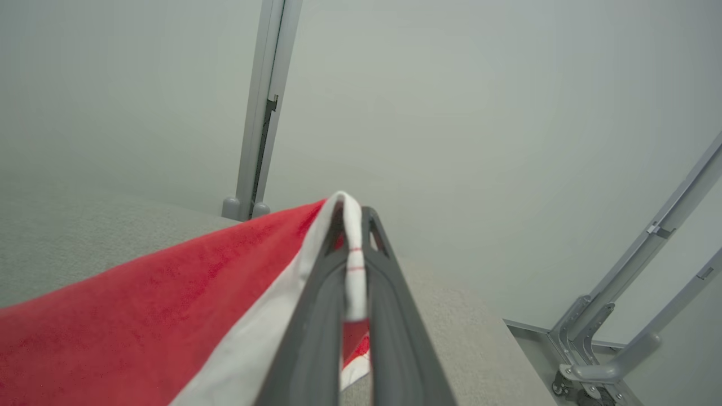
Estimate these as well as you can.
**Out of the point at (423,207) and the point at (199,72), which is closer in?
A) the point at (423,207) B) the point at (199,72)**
B)

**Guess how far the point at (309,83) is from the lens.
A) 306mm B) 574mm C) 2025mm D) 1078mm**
B)

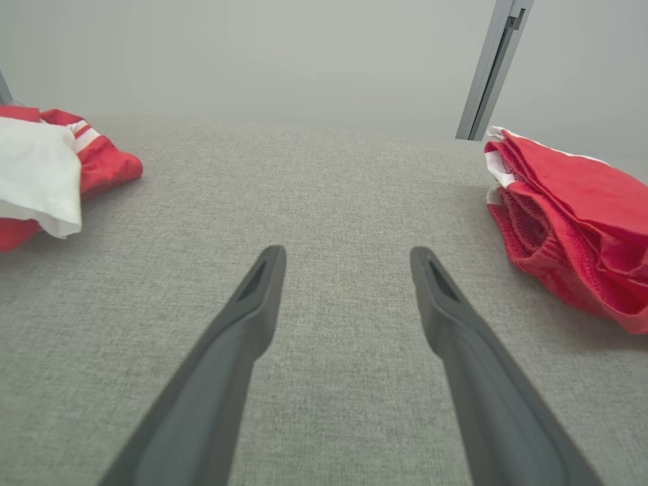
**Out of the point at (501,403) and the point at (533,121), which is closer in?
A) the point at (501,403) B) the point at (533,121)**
A)

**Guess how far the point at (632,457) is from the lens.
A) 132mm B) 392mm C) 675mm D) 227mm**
A)

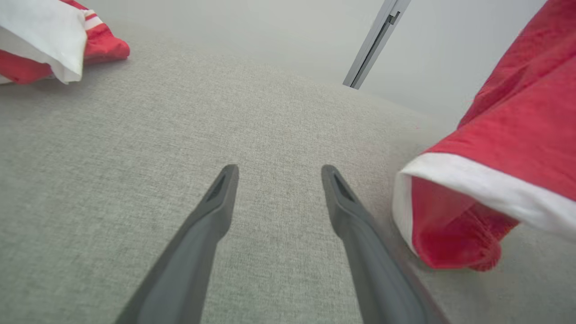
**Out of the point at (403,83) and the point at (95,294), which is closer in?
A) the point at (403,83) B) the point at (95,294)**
B)

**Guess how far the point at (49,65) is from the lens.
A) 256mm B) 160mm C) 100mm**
B)

